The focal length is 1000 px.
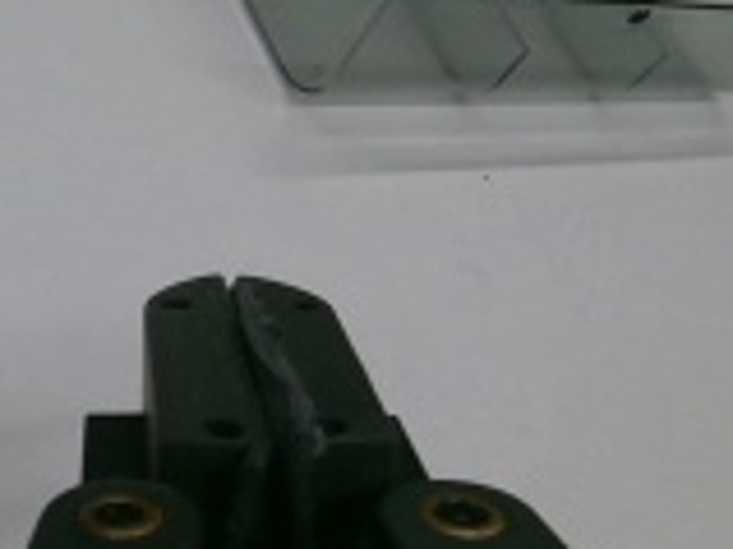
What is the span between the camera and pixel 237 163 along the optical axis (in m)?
0.248

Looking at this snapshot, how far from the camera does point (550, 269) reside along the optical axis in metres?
0.283

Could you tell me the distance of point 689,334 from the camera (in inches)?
11.61

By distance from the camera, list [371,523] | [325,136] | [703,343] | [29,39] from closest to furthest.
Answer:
[371,523], [29,39], [325,136], [703,343]

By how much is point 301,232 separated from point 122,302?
55 mm

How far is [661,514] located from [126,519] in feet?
0.658

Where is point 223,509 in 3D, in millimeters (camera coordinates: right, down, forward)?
(-12, 20, 85)

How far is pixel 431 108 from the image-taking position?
11.73 inches

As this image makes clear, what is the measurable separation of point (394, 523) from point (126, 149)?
0.174 metres

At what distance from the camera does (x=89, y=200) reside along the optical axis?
0.219 meters

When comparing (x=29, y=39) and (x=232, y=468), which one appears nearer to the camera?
(x=232, y=468)

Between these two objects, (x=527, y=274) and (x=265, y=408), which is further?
(x=527, y=274)

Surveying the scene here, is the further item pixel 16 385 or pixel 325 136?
pixel 325 136

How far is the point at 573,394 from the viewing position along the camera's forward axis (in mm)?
260

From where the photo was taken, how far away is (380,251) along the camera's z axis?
0.255 m

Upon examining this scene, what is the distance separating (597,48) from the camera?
30.4 cm

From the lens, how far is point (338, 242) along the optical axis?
0.821ft

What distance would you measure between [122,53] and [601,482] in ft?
0.515

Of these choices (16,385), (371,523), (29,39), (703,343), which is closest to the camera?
(371,523)

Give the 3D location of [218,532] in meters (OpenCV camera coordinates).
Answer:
(-0.013, 0.022, 0.085)

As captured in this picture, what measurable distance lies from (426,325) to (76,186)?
9.0 centimetres

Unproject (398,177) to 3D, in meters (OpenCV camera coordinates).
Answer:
(0.007, -0.025, 0.274)

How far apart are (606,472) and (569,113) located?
12.5cm
